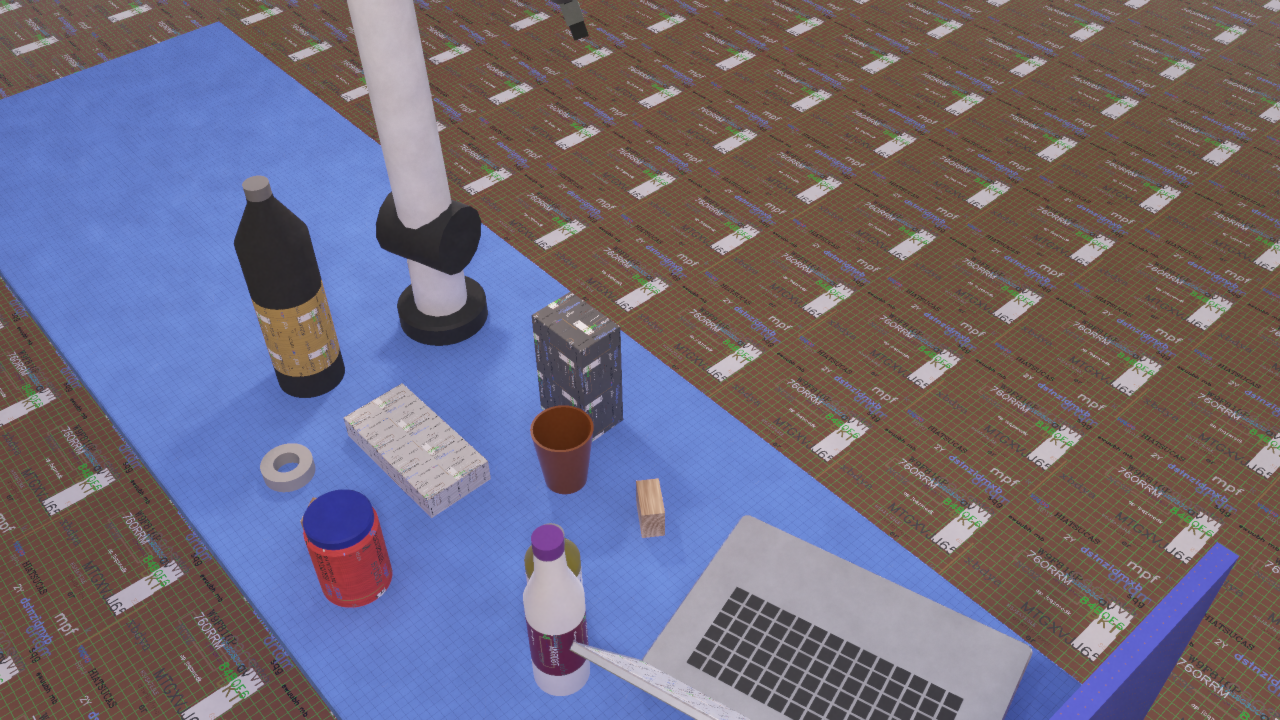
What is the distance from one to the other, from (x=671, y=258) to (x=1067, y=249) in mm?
998

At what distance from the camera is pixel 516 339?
159.1 centimetres

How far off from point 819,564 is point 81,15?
11.675 ft

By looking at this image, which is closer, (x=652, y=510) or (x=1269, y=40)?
(x=652, y=510)

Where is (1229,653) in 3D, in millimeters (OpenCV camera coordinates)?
(1061, 528, 2078)

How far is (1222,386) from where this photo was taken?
100.69 inches

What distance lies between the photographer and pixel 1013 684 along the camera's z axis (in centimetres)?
119.1

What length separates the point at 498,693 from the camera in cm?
120.3

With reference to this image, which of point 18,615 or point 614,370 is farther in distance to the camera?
point 18,615

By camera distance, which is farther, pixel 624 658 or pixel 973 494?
pixel 973 494

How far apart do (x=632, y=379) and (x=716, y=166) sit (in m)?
1.76

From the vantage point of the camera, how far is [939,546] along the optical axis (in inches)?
88.74

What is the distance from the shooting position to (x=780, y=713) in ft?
3.84

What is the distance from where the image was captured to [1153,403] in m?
2.52

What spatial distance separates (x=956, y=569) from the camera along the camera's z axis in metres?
2.21

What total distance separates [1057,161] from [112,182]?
241.2cm

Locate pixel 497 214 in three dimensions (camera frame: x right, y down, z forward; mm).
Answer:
(-375, -383, 3038)

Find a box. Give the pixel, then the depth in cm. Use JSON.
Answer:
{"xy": [579, 360], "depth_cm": 134.9}
